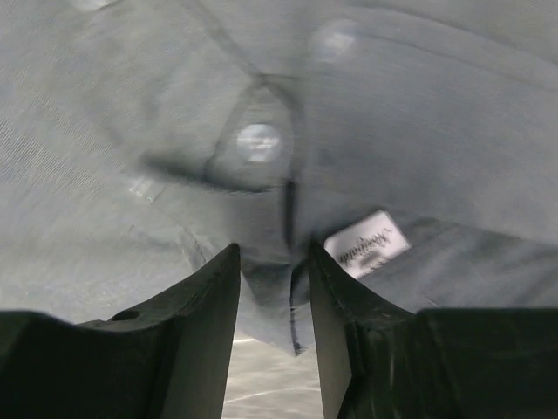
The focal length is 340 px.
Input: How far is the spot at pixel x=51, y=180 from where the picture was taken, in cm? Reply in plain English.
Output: Relative to the camera, the spot at pixel x=51, y=180 sits at a depth of 12.8 centimeters.
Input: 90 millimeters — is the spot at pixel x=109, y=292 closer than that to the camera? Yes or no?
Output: No.
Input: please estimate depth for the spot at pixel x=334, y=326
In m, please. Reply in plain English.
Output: The spot at pixel x=334, y=326 sits 0.070 meters from the camera.
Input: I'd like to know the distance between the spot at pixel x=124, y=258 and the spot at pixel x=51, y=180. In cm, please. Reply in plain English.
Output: Between the spot at pixel x=124, y=258 and the spot at pixel x=51, y=180, the distance is 4.6 centimeters.
